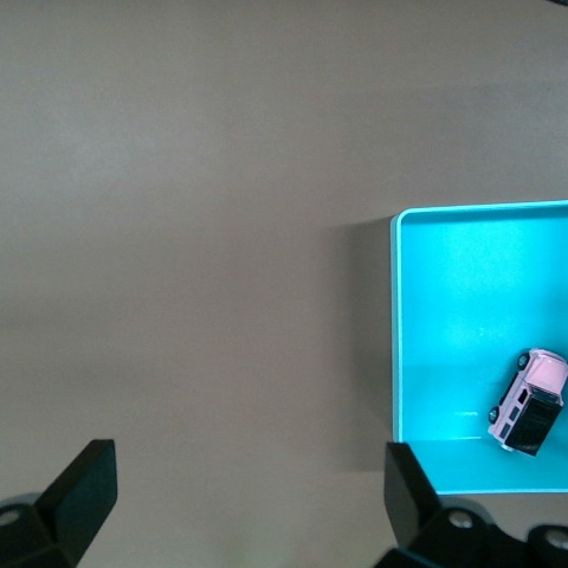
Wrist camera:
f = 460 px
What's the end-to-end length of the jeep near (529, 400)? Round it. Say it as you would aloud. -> thirteen centimetres
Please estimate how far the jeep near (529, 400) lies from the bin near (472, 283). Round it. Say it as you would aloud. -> fifteen centimetres
